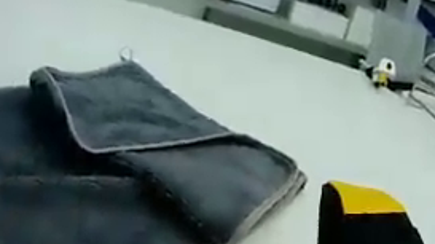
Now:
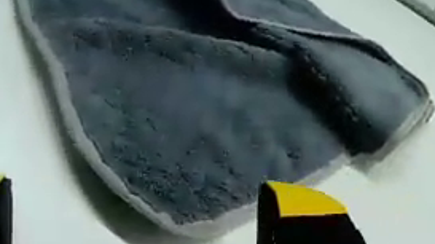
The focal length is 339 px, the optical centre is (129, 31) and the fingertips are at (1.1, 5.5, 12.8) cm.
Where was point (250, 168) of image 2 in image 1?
out of view
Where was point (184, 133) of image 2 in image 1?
out of view
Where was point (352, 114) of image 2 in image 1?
[197, 220]
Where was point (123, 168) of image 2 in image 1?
out of view
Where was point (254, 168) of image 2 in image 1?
out of view
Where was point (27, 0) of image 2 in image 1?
out of view
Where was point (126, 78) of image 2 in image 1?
[8, 224]
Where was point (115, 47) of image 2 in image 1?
out of view
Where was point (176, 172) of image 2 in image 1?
out of view
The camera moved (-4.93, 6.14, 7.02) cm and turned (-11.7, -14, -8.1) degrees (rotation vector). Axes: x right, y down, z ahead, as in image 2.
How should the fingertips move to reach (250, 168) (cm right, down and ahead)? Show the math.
In image 1: out of view, so can't triangulate
Estimated depth ≈ 15.4 cm
Right of the camera ≈ 6.2 cm
Down from the camera ≈ 6.9 cm
From the fingertips = (right, down, depth) - fingertips = (6.2, 6.9, 15.4) - (1.1, 5.5, 12.8) = (5.1, 1.4, 2.6) cm
Is that point where the fingertips would close? no
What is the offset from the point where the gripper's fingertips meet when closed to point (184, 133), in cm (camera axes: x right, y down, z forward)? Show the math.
In image 1: out of view, so can't triangulate
Estimated depth ≈ 16.6 cm
Right of the camera ≈ 2.8 cm
Down from the camera ≈ 5.2 cm
From the fingertips = (right, down, depth) - fingertips = (2.8, 5.2, 16.6) - (1.1, 5.5, 12.8) = (1.7, -0.3, 3.8) cm
Is that point where the fingertips would close? no
